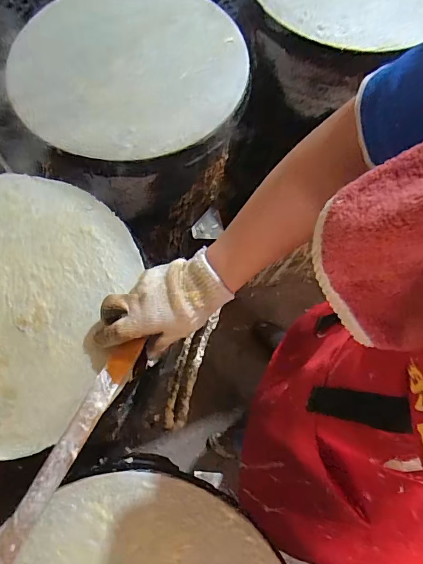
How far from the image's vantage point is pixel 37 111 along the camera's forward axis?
1.903 feet

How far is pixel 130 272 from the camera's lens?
0.52m

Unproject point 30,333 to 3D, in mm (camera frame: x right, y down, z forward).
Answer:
(-233, 66, 462)

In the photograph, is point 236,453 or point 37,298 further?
point 236,453

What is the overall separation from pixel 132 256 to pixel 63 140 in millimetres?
218

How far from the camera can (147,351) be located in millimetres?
474

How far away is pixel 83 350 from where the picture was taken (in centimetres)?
46.1

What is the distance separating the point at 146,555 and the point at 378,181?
41.2 centimetres

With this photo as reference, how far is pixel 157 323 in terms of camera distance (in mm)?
435

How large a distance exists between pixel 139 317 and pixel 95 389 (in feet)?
0.33

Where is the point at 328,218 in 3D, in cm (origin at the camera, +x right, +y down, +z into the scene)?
(7.0, -3.8, 26.8)

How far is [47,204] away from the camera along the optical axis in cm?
52.7

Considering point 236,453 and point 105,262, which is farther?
point 236,453

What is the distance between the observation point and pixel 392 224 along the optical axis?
0.22 metres

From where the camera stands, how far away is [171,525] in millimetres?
407

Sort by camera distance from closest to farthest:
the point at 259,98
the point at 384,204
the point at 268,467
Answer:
the point at 384,204, the point at 268,467, the point at 259,98

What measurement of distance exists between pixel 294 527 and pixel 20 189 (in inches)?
25.80

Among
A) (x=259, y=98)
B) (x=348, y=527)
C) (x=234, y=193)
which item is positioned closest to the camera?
(x=348, y=527)

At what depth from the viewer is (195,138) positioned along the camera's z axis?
603mm

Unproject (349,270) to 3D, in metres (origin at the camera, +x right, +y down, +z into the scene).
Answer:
(0.081, -0.005, 0.258)

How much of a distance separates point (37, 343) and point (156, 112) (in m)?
0.38

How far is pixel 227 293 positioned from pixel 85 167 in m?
0.32

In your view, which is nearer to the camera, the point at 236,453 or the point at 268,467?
the point at 268,467
